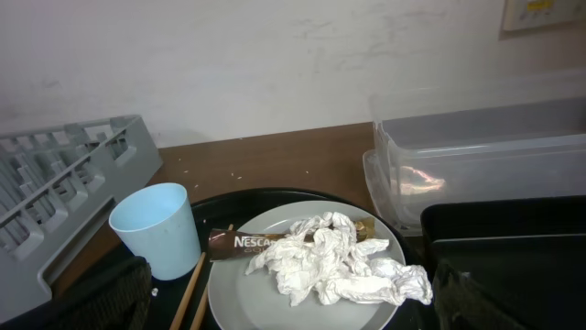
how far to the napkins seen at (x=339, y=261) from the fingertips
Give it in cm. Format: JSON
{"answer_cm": 18.9}
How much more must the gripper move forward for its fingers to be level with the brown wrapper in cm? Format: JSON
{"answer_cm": 16.4}
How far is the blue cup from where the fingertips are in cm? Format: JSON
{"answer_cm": 22.0}
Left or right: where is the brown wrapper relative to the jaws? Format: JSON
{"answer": "left"}
